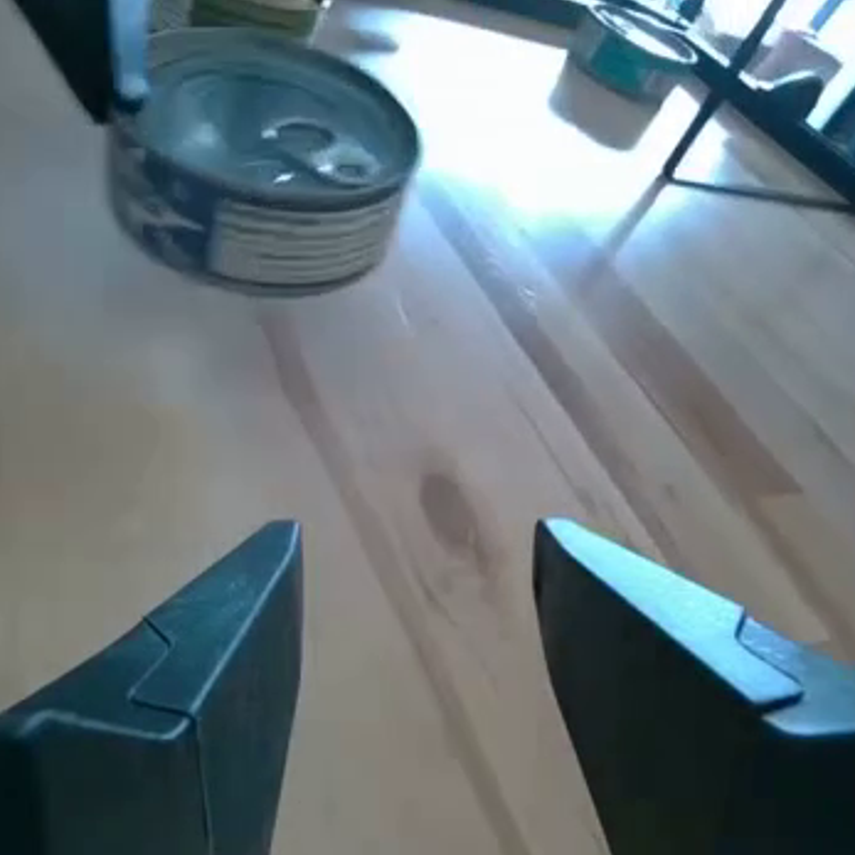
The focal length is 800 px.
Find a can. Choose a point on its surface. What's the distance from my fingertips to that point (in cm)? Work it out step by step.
Where the fingertips would meet: at (435, 554), depth ≈ 10.9 cm
Can: at (267, 151), depth ≈ 20.2 cm
Ahead = object depth - fingertip depth = 20.2 - 10.9 = 9.3 cm
Right of the fingertips ≈ -3.3 cm
Down from the fingertips ≈ -8.6 cm
Total distance = sqrt(ahead^2 + right^2 + down^2) = sqrt(9.3^2 + (-3.3)^2 + (-8.6)^2) = 13.1 cm
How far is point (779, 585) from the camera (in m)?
0.243
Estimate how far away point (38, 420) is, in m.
0.189
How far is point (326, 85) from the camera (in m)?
0.216
